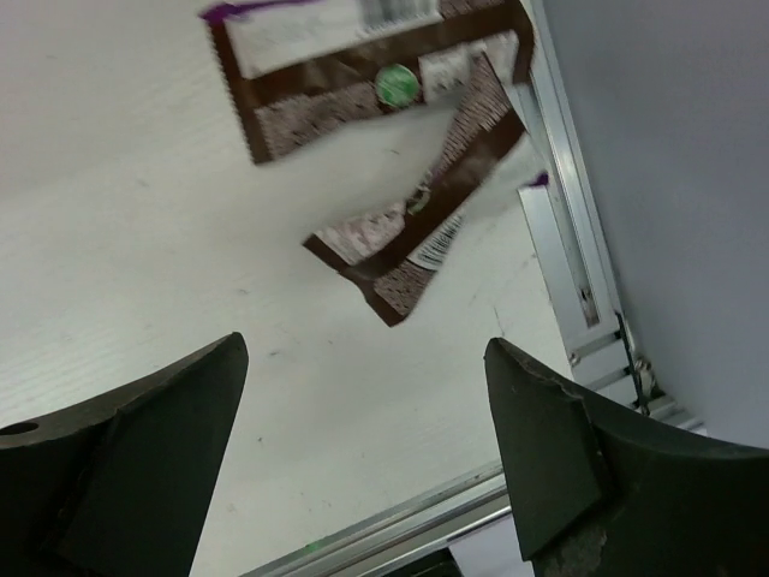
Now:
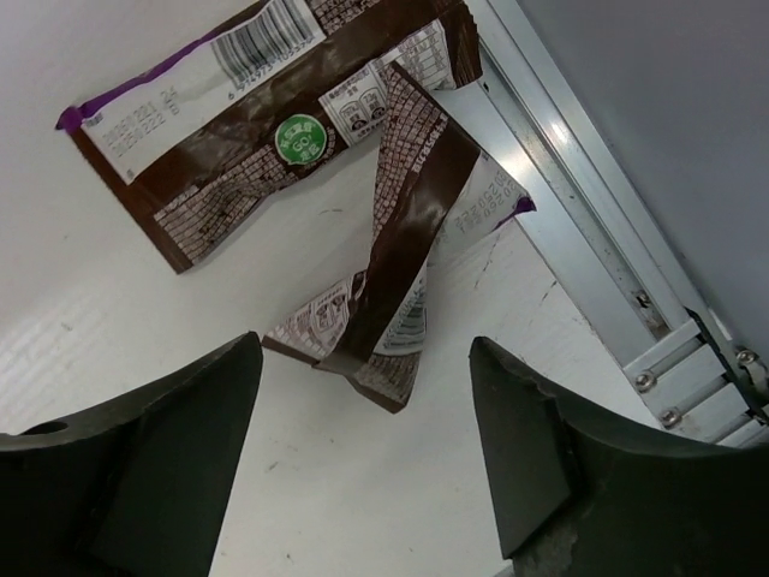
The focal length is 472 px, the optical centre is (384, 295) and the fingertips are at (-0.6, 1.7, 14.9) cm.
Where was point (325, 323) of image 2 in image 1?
[377, 229]
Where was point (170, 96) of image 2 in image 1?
[314, 22]
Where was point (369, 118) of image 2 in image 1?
[449, 86]
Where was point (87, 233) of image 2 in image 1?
[190, 109]
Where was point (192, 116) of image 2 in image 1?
[325, 41]
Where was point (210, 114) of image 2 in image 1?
[338, 45]
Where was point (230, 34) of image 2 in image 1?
out of view
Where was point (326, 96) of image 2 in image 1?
[425, 59]
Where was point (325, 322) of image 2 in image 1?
[377, 228]
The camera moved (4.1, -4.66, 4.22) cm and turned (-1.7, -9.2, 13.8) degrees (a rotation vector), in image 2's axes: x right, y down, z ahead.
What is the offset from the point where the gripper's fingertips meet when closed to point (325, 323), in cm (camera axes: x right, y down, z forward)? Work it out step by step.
Same point in image 1: (377, 229)
Lens distortion: small
Without the rotation = (377, 229) rotated by (1.7, 9.2, -13.8) degrees = (435, 209)
Disparity in y = 209 − 323 = -114 px
Pixels from centre = 209 − 295 = -86 px
Depth = (focal length × move down − pixels from centre × move ahead) ÷ disparity = (472 × (-4.66) − (-86) × 4.22) ÷ (-114) = (-2199.52 − (-362.92)) ÷ (-114) = -1836.6 ÷ (-114) = 16.1 cm
Right of the camera = (x − centre x) × depth ÷ focal length = (325 − 384) × 16.1 ÷ 472 = -2.0 cm
Down from the camera = (y − centre y) × depth ÷ focal length = (323 − 295) × 16.1 ÷ 472 = 1.0 cm
From the fingertips = (right, down, depth) − fingertips = (-2.0, 1.0, 16.1) − (-0.6, 1.7, 14.9) = (-1.4, -0.7, 1.2) cm
Is that point where the fingertips would close? maybe
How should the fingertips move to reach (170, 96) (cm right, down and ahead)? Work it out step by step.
Same point in image 1: (314, 22)
Lens distortion: small
Without the rotation = (314, 22) rotated by (1.7, 9.2, -13.8) degrees = (325, 25)
Disparity in x = 325 − 170 = 155 px
Pixels from centre = 325 − 384 = -59 px
Depth = (focal length × move right − pixels from centre × move ahead) ÷ disparity = (472 × 4.1 − (-59) × 4.22) ÷ 155 = (1935.2 − (-248.98)) ÷ 155 = 2184.18 ÷ 155 = 14.1 cm
Right of the camera = (x − centre x) × depth ÷ focal length = (170 − 384) × 14.1 ÷ 472 = -6.4 cm
Down from the camera = (y − centre y) × depth ÷ focal length = (96 − 295) × 14.1 ÷ 472 = -5.9 cm
From the fingertips = (right, down, depth) − fingertips = (-6.4, -5.9, 14.1) − (-0.6, 1.7, 14.9) = (-5.8, -7.6, -0.8) cm
Is that point where the fingertips would close? no
